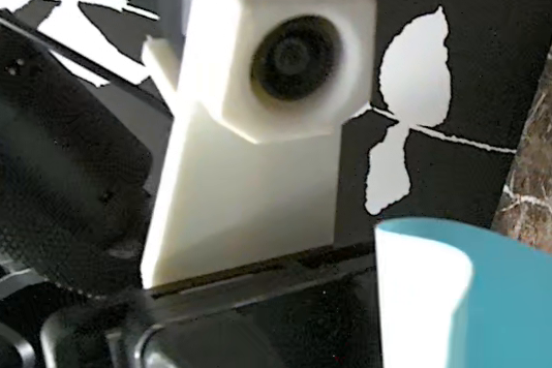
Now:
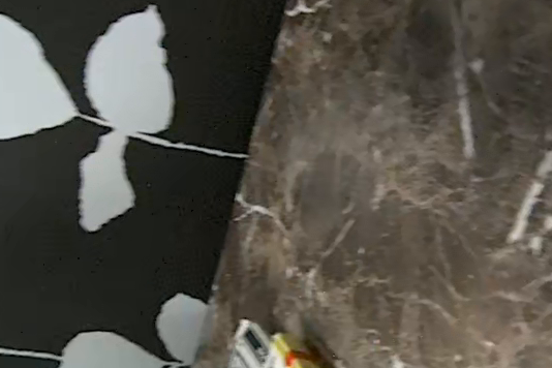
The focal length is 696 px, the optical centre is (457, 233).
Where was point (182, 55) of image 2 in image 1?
[461, 53]
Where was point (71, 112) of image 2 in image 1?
[366, 105]
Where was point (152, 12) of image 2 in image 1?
[440, 14]
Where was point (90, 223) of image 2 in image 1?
[373, 207]
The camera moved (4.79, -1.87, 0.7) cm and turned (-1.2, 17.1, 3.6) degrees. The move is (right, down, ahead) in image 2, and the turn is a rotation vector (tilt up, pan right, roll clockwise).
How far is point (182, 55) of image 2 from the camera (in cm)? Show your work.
Match in image 1: (461, 53)
Lens distortion: small, but non-square pixels can throw off triangulation
Estimated depth ≈ 64.0 cm
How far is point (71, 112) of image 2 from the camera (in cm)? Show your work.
Match in image 1: (366, 105)
Lens distortion: small, but non-square pixels can throw off triangulation
Estimated depth ≈ 61.4 cm
